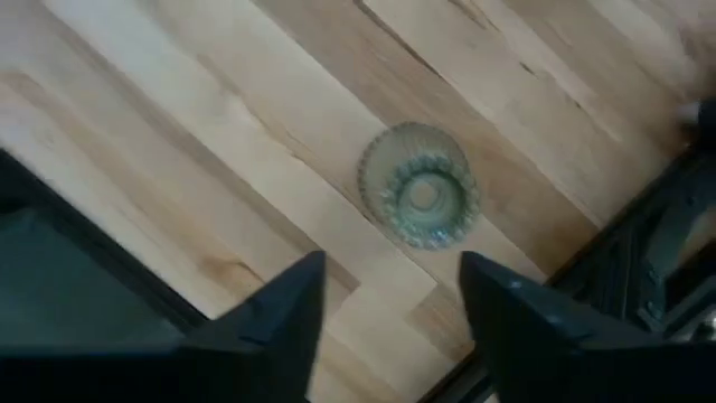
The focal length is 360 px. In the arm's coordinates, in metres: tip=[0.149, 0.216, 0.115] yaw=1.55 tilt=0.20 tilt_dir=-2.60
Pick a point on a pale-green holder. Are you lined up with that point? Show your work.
Pale-green holder: pixel (420, 200)
Where the gripper would land: (403, 192)
Gap right in the picture ≈ 0.011 m
Gap up in the picture ≈ -0.006 m
Picture right, in the arm's axes = (cos(yaw), sin(yaw)) = (cos(1.55), sin(1.55)) = (0.021, 1.000)
Picture up, in the arm's axes = (-sin(yaw), cos(yaw)) = (-1.000, 0.021)
Move = gap right * picture right + gap up * picture up = 0.011 * (0.021, 1.000) + (-0.006) * (-1.000, 0.021) = (0.006, 0.011) m
Target = tip + move = (0.149, 0.216) + (0.006, 0.011) = (0.155, 0.227) m
Distance to move = sqrt(0.006^2 + 0.011^2) = 0.013 m
Lined up (within 0.02 m)? 0.013 < 0.02, so yes
